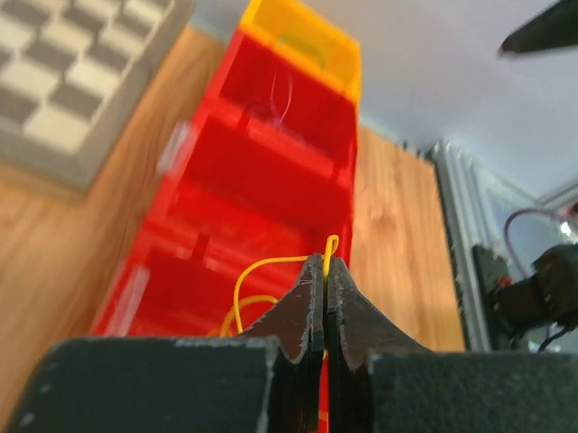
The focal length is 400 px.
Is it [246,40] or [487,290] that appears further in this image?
[487,290]

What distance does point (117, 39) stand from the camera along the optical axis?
0.369 m

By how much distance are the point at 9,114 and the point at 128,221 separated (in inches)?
4.03

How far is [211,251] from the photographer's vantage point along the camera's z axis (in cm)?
24.5

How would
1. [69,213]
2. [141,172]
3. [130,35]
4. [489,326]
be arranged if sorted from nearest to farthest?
[69,213] < [141,172] < [130,35] < [489,326]

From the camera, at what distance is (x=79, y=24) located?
355 mm

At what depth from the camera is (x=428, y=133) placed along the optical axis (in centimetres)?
65.7

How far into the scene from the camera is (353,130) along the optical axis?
43.8 cm

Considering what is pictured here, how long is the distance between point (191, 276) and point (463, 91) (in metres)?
0.524

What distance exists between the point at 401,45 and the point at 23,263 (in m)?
0.502

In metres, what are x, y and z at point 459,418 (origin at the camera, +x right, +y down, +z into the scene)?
(0.013, 0.016, 0.029)

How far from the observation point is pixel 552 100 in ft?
1.913

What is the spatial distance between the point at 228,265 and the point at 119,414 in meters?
0.216

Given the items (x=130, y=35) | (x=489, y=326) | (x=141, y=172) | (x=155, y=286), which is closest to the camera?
(x=155, y=286)

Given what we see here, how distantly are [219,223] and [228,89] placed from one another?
15.1 cm

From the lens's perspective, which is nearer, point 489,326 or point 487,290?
point 489,326

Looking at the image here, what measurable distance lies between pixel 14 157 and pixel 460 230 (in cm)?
51.1

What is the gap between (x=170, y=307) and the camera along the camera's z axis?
0.283 meters

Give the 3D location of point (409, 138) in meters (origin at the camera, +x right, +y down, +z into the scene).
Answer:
(0.208, -0.134, 0.669)

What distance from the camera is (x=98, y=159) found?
0.302 metres

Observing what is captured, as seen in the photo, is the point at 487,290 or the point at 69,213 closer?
the point at 69,213

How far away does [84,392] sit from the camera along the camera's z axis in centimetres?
3.3

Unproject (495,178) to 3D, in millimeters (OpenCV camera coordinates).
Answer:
(385, -71, 706)
